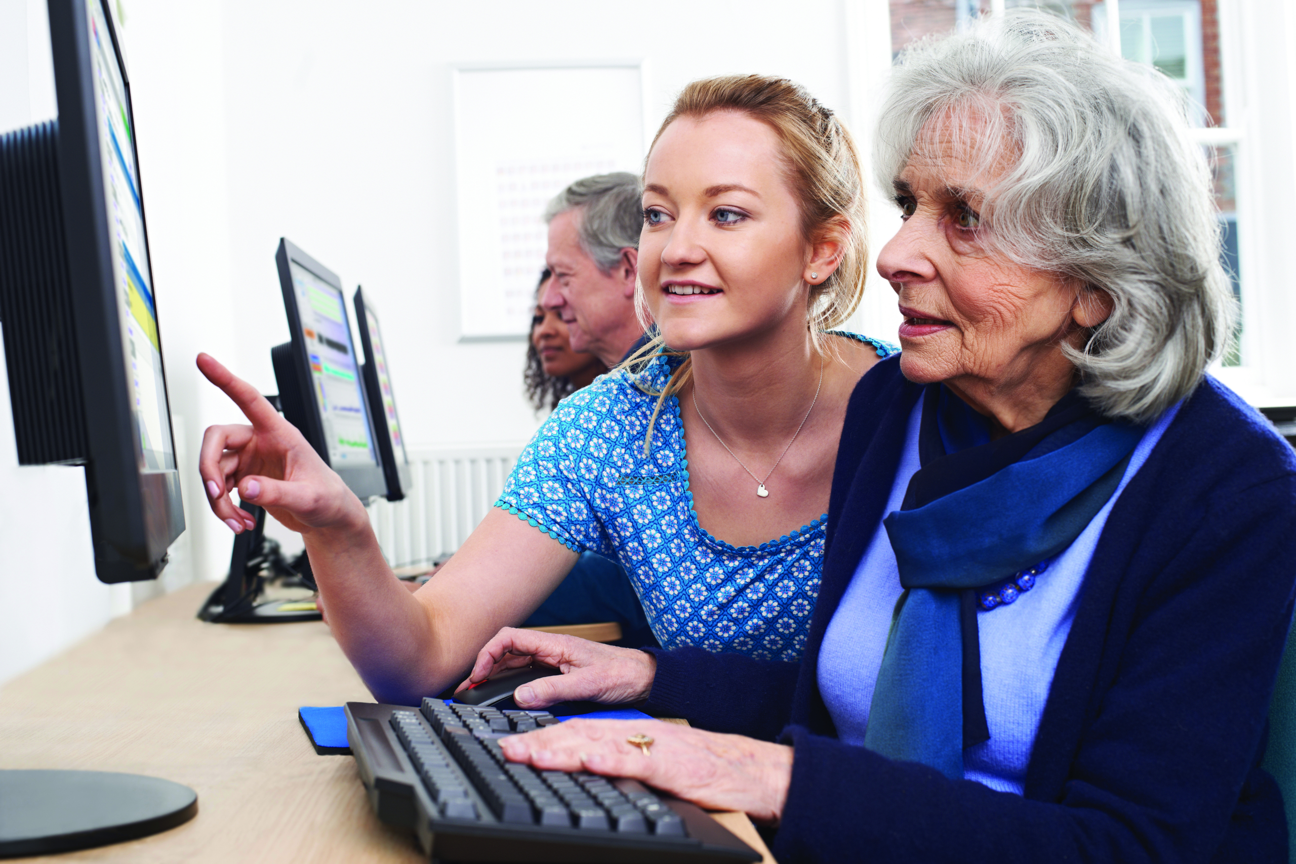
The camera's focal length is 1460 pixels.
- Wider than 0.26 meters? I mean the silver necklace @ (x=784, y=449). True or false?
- False
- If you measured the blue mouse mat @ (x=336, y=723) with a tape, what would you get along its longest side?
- 0.26 meters
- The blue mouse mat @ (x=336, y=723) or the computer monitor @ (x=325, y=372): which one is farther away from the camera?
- The computer monitor
